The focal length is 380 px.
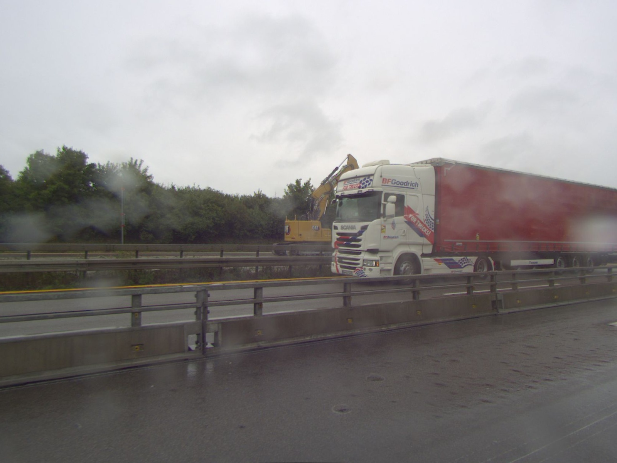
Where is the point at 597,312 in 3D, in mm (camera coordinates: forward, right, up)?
(9468, 7134, -1928)

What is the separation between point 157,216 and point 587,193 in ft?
102

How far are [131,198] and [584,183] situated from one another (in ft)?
109

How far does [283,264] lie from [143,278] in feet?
16.4

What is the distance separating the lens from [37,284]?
9.88 m

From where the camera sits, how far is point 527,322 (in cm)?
915

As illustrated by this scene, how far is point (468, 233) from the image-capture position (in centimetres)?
1345

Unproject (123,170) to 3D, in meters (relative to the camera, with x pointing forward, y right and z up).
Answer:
(35.26, -17.26, 5.44)

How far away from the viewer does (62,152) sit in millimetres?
31059

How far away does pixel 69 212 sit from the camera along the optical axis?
30.9m

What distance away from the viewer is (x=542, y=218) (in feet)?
52.6

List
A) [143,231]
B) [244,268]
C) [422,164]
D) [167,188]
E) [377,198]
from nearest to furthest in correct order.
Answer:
[377,198], [244,268], [422,164], [143,231], [167,188]

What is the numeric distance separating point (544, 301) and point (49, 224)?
111 feet

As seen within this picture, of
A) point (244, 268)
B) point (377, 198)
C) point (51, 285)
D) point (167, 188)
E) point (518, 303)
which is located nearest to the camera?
point (518, 303)

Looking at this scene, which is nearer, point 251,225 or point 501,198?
point 501,198

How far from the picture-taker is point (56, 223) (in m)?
31.2

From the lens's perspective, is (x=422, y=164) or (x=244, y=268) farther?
(x=422, y=164)

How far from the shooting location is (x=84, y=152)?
107 ft

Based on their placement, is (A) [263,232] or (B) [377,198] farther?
(A) [263,232]

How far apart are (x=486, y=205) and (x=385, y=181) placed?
4.40m

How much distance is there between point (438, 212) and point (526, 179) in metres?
5.25

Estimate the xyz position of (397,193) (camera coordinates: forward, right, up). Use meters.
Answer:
(12.29, 2.87, 1.18)

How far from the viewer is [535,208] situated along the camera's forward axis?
51.6 feet
